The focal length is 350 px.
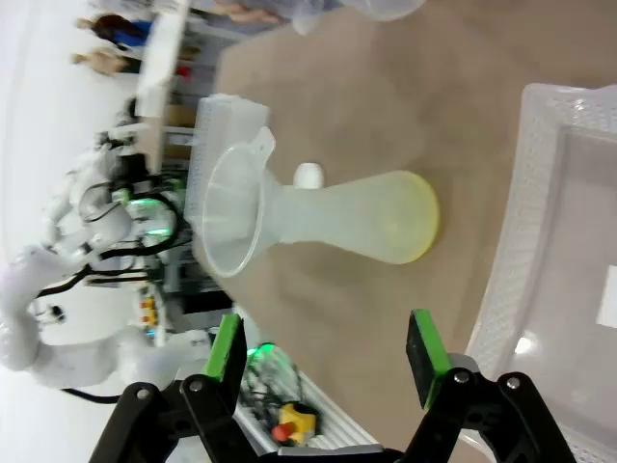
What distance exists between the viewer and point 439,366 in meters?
0.108

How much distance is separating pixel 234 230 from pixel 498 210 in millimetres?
245

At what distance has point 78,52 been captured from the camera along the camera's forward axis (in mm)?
2885

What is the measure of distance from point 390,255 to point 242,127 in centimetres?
40.0

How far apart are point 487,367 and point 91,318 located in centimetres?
375.2

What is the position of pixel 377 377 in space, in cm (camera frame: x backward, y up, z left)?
(-42.3, -18.3, -8.6)

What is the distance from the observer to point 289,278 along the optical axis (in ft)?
1.919

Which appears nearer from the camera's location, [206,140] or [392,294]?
[392,294]

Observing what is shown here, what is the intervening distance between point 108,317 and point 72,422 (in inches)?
46.42

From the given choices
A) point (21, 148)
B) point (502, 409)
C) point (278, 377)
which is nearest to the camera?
point (502, 409)

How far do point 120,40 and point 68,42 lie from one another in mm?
637

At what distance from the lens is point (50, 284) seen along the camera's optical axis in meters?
0.577

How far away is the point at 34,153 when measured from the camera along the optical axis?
114.70 inches

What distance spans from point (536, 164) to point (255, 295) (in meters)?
0.563

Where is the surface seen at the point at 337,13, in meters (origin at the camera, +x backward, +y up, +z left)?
(-0.478, 0.357, -0.043)

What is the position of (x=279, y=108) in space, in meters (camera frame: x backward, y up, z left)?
(-0.615, 0.237, 0.059)

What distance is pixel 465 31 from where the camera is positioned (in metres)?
0.311

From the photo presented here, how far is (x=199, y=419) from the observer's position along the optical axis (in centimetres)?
8.7

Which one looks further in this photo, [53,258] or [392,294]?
[53,258]

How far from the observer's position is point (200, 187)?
2.641 feet

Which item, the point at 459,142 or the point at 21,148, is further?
the point at 21,148

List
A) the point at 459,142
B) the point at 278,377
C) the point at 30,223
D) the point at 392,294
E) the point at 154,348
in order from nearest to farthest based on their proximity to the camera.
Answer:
the point at 459,142, the point at 392,294, the point at 154,348, the point at 278,377, the point at 30,223

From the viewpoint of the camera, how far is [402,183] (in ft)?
1.135
